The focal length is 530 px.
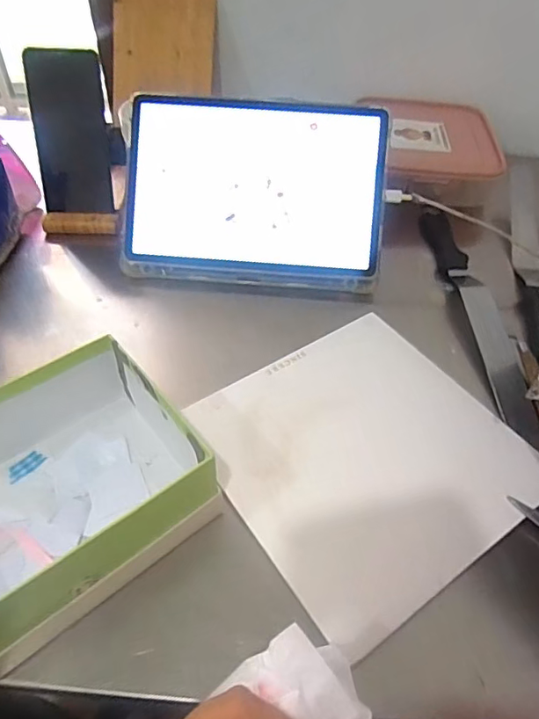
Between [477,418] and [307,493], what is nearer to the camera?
[307,493]

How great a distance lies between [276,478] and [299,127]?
1.092ft

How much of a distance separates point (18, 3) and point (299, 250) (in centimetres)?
197.2

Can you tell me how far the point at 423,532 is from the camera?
0.359 m

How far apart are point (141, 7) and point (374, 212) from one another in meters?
0.394

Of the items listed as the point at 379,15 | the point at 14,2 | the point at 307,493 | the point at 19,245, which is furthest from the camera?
the point at 14,2

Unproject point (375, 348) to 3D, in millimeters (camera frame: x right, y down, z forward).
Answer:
(92, -10, 461)

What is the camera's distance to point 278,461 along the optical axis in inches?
15.40

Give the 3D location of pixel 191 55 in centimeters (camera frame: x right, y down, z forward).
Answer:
(-9.4, -36.6, 62.7)

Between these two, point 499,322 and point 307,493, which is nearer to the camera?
point 307,493

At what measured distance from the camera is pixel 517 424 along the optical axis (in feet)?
1.386

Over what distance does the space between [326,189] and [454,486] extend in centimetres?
29.6

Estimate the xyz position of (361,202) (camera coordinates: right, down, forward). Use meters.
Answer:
(0.089, -0.152, 0.506)

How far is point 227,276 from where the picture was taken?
0.527 m

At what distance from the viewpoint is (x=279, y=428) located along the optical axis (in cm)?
40.8

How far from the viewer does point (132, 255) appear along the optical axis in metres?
0.523

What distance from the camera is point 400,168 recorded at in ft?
1.963

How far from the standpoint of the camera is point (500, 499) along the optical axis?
0.375 m

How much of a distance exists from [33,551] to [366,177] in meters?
0.419

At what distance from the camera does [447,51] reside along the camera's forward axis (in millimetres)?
642

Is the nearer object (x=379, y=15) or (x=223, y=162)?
(x=223, y=162)

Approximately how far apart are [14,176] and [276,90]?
1.142ft

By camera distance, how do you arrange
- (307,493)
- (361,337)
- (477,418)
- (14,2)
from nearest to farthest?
(307,493), (477,418), (361,337), (14,2)
